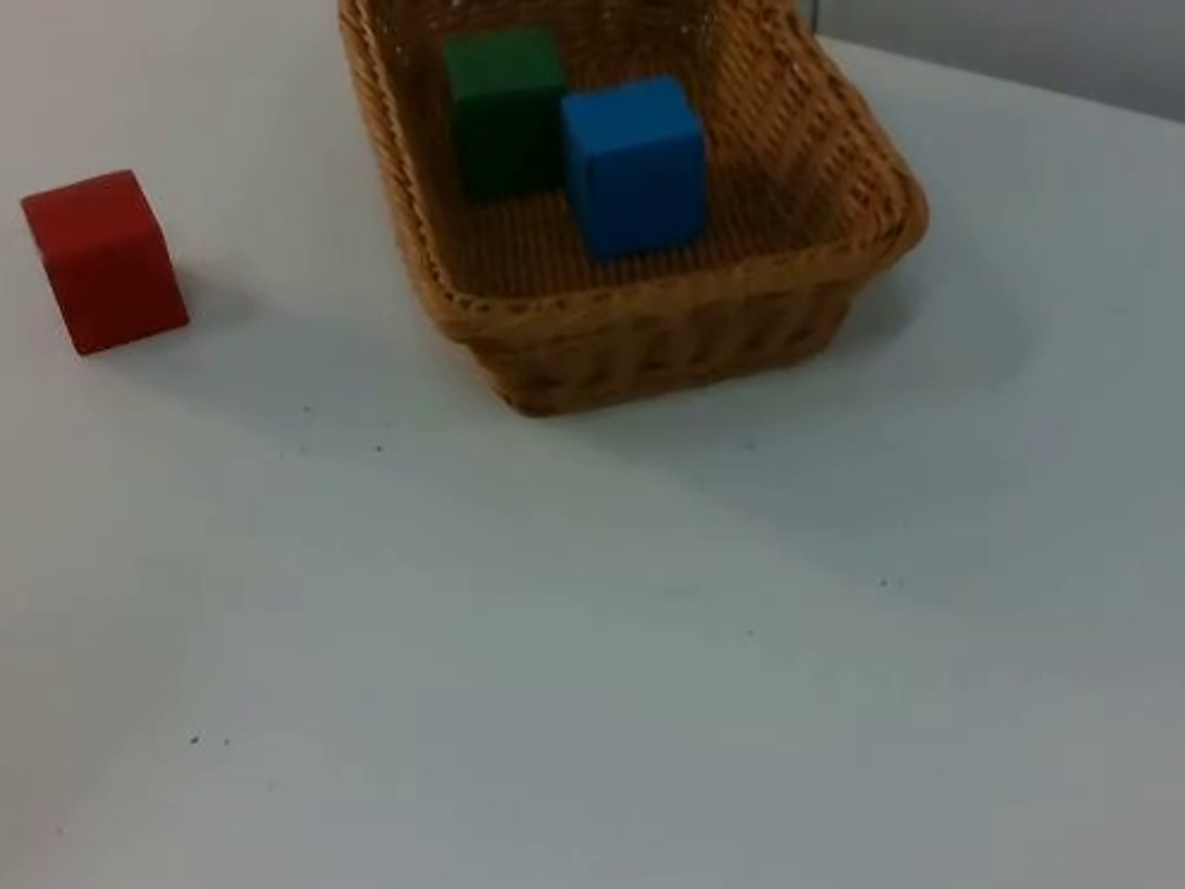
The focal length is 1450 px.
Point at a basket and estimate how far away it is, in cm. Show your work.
Pixel: (815, 204)
Edges: (397, 220), (868, 112)
Span in pixels = √((868 - 397)² + (220 - 112)²) = 483 px
Physical span ≈ 19.5 cm
Depth = focal length × physical span / span in pixels = 1450 × 19.5 / 483 = 58.5 cm
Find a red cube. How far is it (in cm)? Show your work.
Pixel: (99, 233)
Edges: (79, 183), (131, 339)
Span in pixels = √((131 - 79)² + (339 - 183)²) = 164 px
Physical span ≈ 6.6 cm
Depth = focal length × physical span / span in pixels = 1450 × 6.6 / 164 = 58.4 cm
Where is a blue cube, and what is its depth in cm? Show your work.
Pixel: (634, 149)
Edges: (620, 87), (653, 248)
Span in pixels = √((653 - 620)² + (248 - 87)²) = 164 px
Physical span ≈ 6.7 cm
Depth = focal length × physical span / span in pixels = 1450 × 6.7 / 164 = 59.2 cm
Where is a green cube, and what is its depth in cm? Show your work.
Pixel: (507, 84)
Edges: (453, 118), (558, 108)
Span in pixels = √((558 - 453)² + (118 - 108)²) = 105 px
Physical span ≈ 4.5 cm
Depth = focal length × physical span / span in pixels = 1450 × 4.5 / 105 = 62.1 cm
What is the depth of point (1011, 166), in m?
0.677
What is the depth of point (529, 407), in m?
0.575
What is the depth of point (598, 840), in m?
0.452
